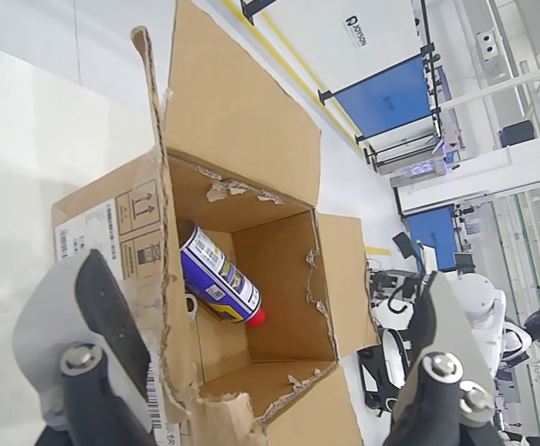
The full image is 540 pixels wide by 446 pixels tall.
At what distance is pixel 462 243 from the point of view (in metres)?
5.867

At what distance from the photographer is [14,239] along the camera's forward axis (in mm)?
290

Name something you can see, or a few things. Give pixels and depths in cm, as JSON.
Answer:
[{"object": "can", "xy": [220, 276], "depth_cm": 42.2}]

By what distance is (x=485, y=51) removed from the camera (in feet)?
16.107

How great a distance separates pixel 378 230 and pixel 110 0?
400.2 centimetres

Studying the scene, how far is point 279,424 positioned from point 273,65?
289.7 centimetres

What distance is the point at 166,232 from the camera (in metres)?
0.234

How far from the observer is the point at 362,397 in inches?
111.15

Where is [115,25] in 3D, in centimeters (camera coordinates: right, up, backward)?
(-60.0, 76.2, -131.7)

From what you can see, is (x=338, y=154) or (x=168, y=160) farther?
(x=338, y=154)

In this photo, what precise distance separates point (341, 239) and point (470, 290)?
11.10 inches

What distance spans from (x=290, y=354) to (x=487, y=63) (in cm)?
603.1

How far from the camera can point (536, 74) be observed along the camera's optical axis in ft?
15.595

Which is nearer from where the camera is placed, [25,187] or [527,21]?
[25,187]

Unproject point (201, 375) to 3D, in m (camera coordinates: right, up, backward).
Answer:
(-0.094, -0.209, -0.429)

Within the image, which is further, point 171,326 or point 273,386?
point 273,386

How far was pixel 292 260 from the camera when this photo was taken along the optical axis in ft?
1.657

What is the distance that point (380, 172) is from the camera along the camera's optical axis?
5436 mm
